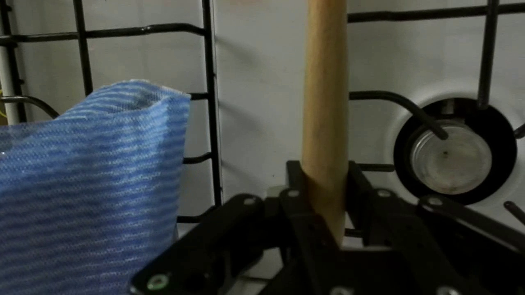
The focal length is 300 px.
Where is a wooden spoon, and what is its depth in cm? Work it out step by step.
Position in the image: (326, 82)
Edge pixels: (302, 122), (347, 123)
Span in the image = √((347 − 302)² + (123 − 122)²) = 45 px
Physical span ≈ 2.2 cm
Distance = focal length × physical span / span in the image = 300 × 2.2 / 45 = 14.7 cm
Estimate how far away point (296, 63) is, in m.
0.266
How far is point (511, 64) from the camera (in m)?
0.254
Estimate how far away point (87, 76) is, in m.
0.283
